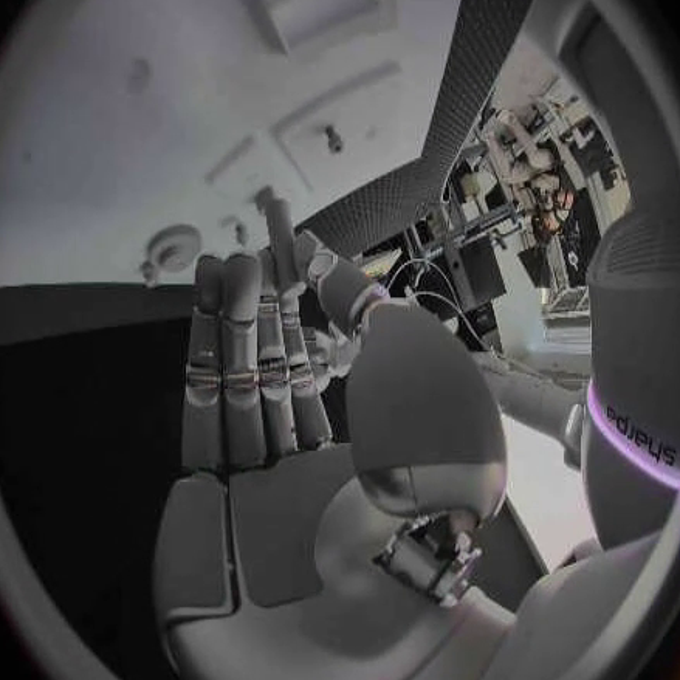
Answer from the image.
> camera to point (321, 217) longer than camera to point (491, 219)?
Nope.
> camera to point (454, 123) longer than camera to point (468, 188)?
Nope.
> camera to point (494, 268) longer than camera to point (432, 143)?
Yep.
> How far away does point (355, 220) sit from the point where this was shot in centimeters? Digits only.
38.2
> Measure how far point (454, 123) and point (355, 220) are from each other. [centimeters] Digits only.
23.1
